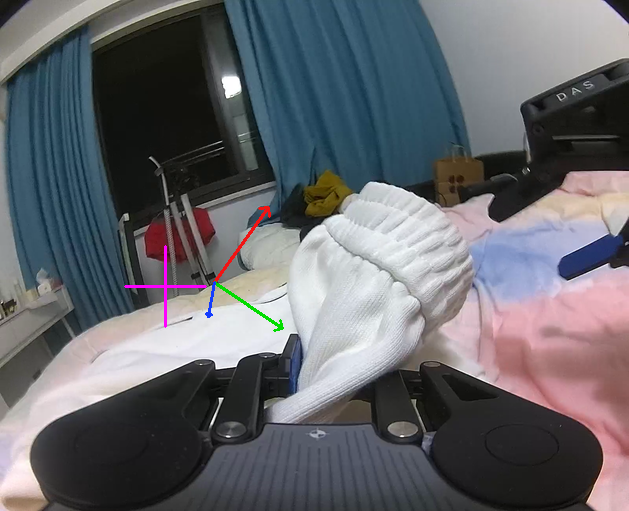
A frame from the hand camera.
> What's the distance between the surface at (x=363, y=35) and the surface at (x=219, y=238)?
Around 5.5 ft.
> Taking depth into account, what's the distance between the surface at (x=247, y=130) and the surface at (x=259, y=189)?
Around 1.5 ft.
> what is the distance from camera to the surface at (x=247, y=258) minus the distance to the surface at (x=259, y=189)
Around -1.5 ft.
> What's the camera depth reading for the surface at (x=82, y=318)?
Around 4.6 ft.
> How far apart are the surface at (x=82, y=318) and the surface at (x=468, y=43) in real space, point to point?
Around 10.2 ft.
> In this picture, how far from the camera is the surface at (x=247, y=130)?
Around 5.4 ft.
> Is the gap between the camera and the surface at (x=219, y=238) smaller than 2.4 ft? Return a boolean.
False
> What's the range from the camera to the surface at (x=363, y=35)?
Around 4.9 ft.
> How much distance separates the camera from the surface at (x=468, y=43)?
Around 4.2 ft.
